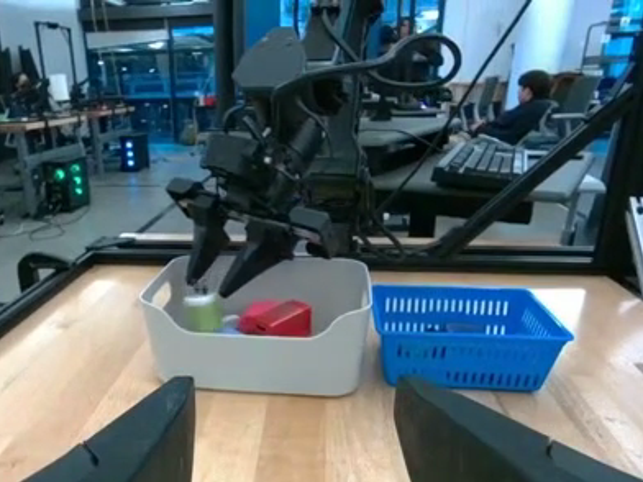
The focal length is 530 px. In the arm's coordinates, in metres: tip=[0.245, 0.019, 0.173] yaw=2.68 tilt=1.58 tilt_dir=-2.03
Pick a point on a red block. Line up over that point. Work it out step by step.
Red block: pixel (276, 317)
Going straight down, the gripper lands: below the picture
Gap right in the picture ≈ 0.015 m
Gap up in the picture ≈ 0.366 m
Picture right, in the arm's axes = (cos(yaw), sin(yaw)) = (cos(2.68), sin(2.68)) = (-0.895, 0.445)
Picture up, in the arm's axes = (-sin(yaw), cos(yaw)) = (-0.445, -0.895)
Move = gap right * picture right + gap up * picture up = 0.015 * (-0.895, 0.445) + 0.366 * (-0.445, -0.895) = (-0.176, -0.321) m
Goal = tip + move = (0.245, 0.019) + (-0.176, -0.321) = (0.069, -0.302) m
Length of the move = sqrt((-0.176)^2 + (-0.321)^2) = 0.366 m
Lined up already (within 0.02 m)? 0.366 >= 0.02, so no
